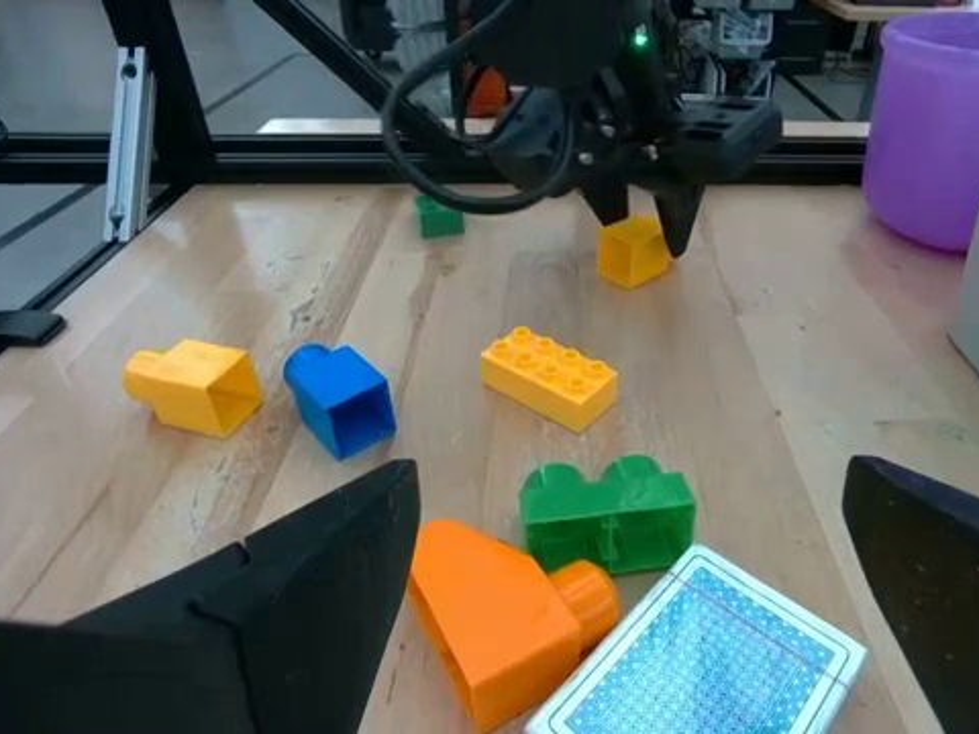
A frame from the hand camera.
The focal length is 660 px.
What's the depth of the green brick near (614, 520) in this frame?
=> 23.9 centimeters
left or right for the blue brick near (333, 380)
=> left
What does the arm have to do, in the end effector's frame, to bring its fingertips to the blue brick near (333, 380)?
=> left: 11.5 centimeters, down: 5.2 centimeters, forward: 17.9 centimeters
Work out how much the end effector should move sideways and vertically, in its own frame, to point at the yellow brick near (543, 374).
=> left: 2.2 centimeters, down: 5.7 centimeters
